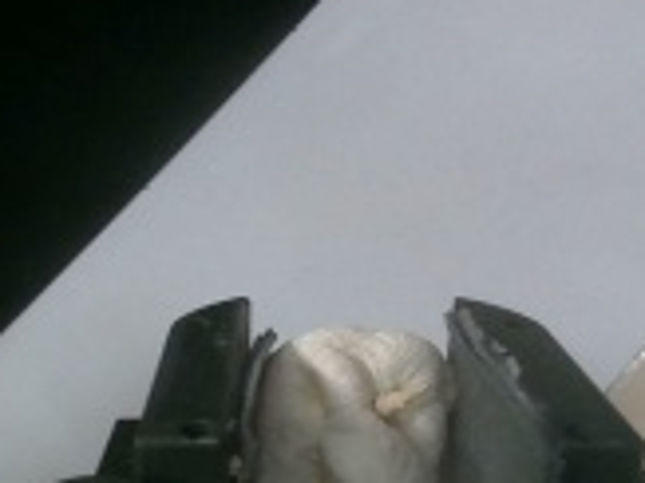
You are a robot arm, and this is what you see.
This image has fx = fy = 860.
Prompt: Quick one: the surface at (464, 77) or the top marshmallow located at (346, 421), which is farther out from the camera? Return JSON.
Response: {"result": "surface at (464, 77)"}

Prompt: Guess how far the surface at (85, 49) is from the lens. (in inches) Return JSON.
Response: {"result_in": 29.9}

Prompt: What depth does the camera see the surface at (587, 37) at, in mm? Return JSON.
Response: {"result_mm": 359}

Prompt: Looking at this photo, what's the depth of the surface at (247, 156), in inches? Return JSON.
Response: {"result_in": 17.5}

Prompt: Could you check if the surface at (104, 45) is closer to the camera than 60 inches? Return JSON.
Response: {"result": true}

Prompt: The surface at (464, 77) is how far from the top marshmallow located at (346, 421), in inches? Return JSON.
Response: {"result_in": 12.2}

